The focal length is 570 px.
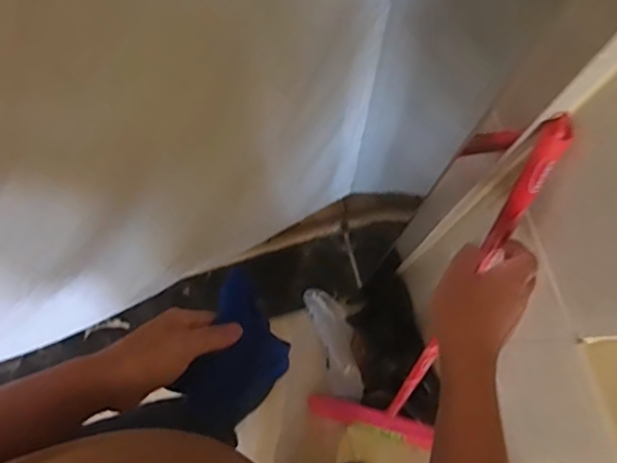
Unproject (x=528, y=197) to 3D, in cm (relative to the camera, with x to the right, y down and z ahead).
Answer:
(20.5, -3.1, 52.8)

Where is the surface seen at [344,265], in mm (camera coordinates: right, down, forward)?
(93, 87, 1474)

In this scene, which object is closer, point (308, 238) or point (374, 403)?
point (374, 403)

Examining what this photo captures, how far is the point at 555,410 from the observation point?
595 mm

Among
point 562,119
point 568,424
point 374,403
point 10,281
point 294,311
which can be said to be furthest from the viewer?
point 294,311

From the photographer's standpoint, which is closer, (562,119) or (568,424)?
(562,119)

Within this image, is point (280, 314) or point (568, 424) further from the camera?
point (280, 314)

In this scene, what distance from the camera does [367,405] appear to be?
128.7cm

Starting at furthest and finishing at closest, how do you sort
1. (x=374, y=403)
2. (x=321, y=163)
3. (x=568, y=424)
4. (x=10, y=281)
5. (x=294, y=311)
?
(x=294, y=311) > (x=374, y=403) > (x=321, y=163) > (x=10, y=281) > (x=568, y=424)

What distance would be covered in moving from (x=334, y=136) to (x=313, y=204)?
0.307m

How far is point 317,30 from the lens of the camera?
47.6 centimetres

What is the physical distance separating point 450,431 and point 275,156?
39.1 cm

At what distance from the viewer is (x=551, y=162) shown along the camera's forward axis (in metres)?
0.482

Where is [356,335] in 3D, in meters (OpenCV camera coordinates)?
(0.120, 0.261, 1.418)

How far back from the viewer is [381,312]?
1398mm

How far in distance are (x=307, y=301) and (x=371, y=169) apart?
452 millimetres

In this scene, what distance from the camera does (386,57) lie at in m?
0.638

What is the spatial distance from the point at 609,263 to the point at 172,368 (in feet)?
1.260

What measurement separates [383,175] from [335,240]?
1.280 feet

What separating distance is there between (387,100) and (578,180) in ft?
1.047

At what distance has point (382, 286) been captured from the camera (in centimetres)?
141.6

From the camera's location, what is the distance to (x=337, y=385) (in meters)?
1.375

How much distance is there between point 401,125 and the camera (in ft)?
2.948
